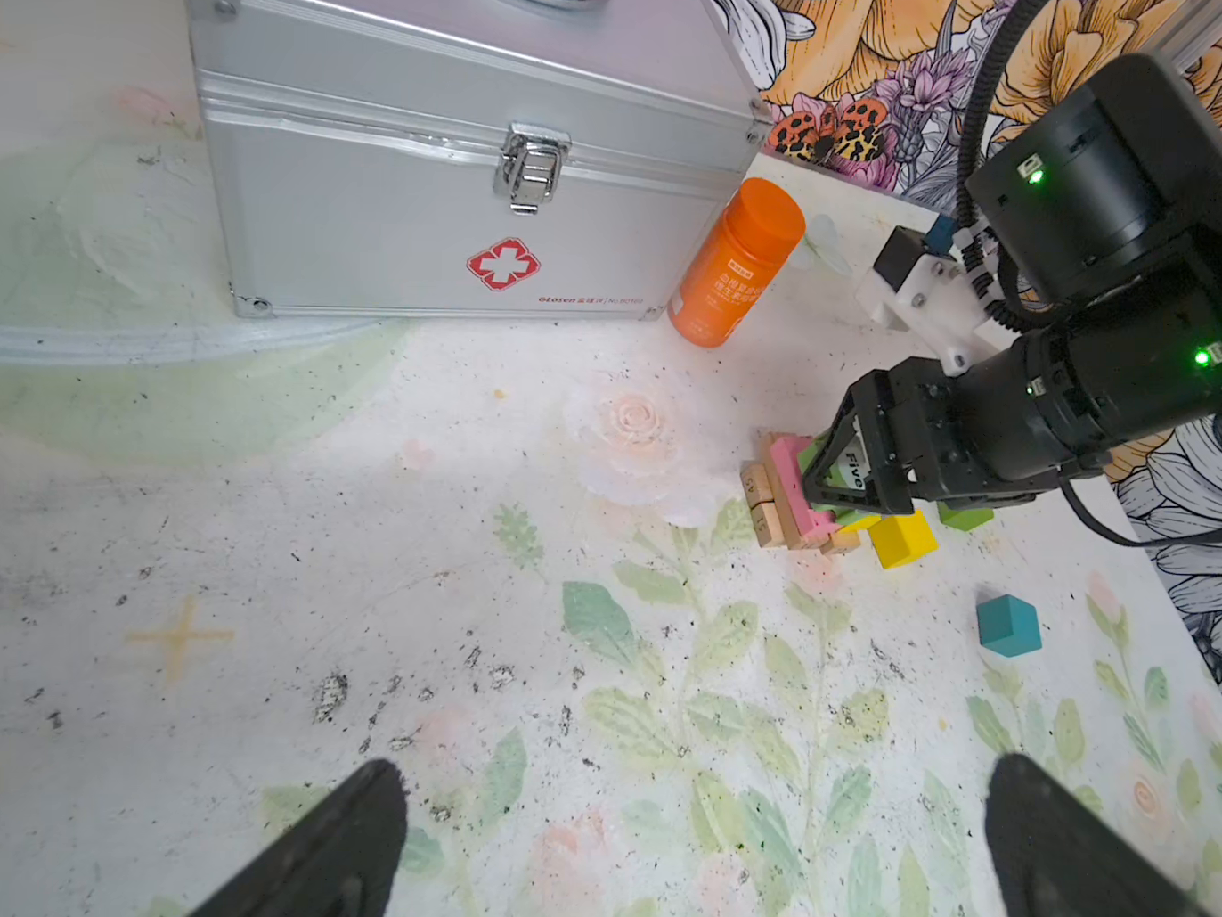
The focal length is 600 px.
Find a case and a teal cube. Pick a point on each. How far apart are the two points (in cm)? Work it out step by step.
Case: at (486, 129), depth ≈ 26.9 cm
Teal cube: at (1009, 631), depth ≈ 43.6 cm
Difference across the image ≈ 41.0 cm
Depth difference = 43.6 - 26.9 = 16.7 cm
Straight-line distance = √(difference across the image² + depth difference²) = √(41.0² + 16.7²) = 44.3 cm
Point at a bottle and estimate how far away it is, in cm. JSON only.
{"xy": [753, 237], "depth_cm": 38.2}
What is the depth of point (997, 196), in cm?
22.7
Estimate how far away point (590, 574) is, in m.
0.332
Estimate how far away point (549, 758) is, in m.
0.281
